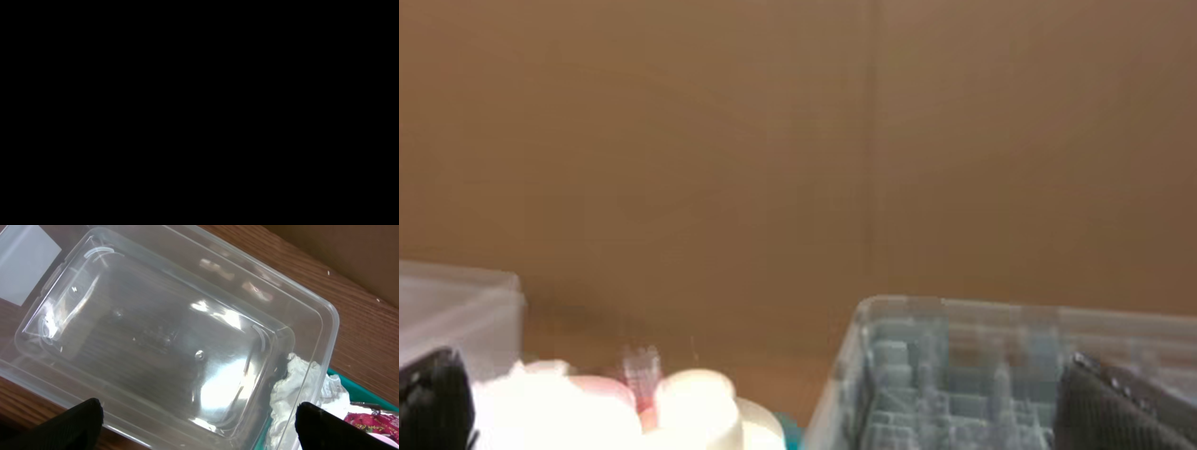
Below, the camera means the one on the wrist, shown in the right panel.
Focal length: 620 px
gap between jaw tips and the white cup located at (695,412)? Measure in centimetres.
That's about 35.4 centimetres.
